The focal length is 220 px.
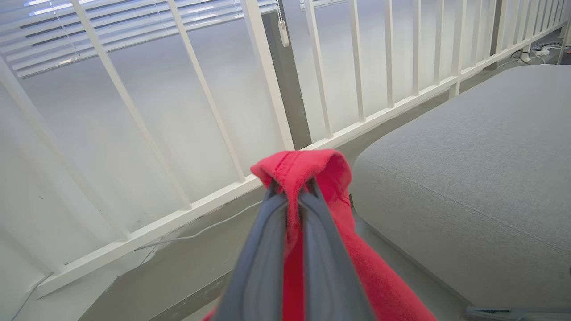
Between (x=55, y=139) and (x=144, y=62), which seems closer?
(x=55, y=139)

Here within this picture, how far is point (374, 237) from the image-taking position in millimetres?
744

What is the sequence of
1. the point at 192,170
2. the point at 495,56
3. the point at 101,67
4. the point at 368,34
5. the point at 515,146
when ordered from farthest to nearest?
the point at 495,56, the point at 368,34, the point at 192,170, the point at 101,67, the point at 515,146

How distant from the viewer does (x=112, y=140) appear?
747mm

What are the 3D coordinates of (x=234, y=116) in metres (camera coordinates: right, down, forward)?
(-0.214, -0.158, 0.939)

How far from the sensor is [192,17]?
0.605m

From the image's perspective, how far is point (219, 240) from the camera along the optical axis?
2.661ft

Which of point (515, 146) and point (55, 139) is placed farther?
point (55, 139)

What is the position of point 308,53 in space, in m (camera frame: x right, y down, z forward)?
(0.104, -0.443, 0.960)

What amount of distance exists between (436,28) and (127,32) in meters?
1.343

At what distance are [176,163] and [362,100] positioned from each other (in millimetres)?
814

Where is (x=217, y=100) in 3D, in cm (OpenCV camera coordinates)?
(-27.3, -21.3, 88.0)

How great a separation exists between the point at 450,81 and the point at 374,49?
0.502 m

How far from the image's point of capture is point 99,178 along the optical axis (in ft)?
2.483

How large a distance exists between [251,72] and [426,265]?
0.883m

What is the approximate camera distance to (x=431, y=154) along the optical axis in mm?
520

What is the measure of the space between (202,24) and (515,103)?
3.065 feet

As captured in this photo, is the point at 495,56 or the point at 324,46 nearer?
the point at 324,46

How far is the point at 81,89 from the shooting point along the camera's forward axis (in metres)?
0.662

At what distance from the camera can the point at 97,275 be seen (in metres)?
0.697

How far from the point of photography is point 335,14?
945mm

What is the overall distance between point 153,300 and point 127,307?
0.085 meters

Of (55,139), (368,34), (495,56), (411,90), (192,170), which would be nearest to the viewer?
(55,139)
